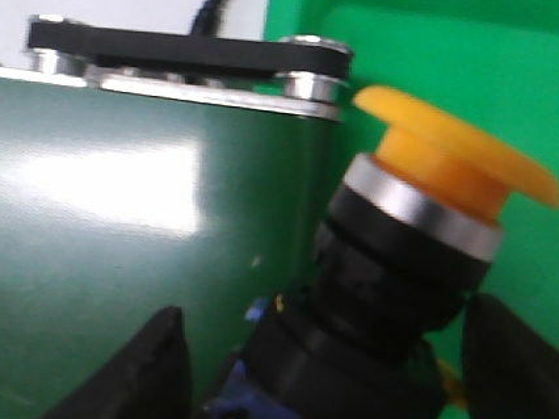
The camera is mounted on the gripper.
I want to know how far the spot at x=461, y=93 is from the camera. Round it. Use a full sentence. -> By my estimate, the spot at x=461, y=93 is 11 inches from the camera.
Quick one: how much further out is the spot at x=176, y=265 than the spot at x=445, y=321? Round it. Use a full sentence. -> Behind the spot at x=445, y=321, at a greater camera distance, sits the spot at x=176, y=265, by 4 inches.
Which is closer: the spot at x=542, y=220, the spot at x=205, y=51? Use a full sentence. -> Comparing how far the spot at x=542, y=220 and the spot at x=205, y=51 are from the camera, the nearer is the spot at x=205, y=51.
